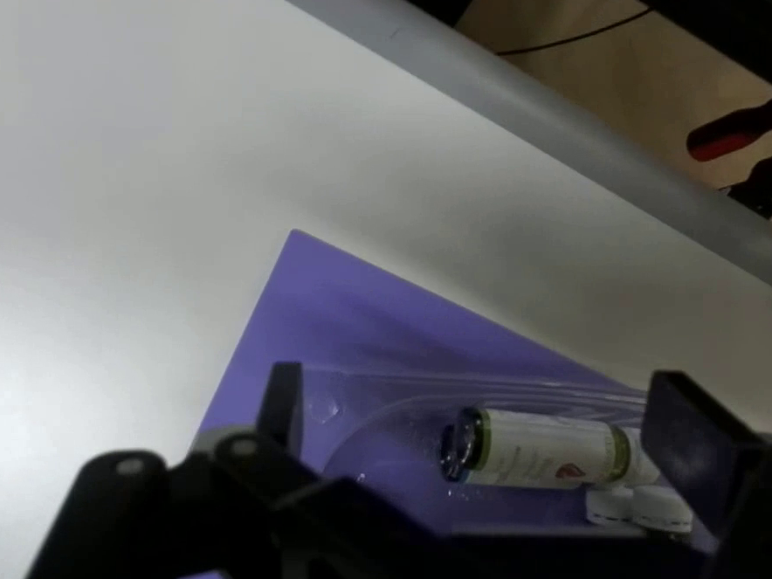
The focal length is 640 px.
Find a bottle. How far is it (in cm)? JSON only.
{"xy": [506, 448], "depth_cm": 24.1}
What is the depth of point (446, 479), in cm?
27.0
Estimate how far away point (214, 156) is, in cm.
27.0
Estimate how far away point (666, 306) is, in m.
0.31
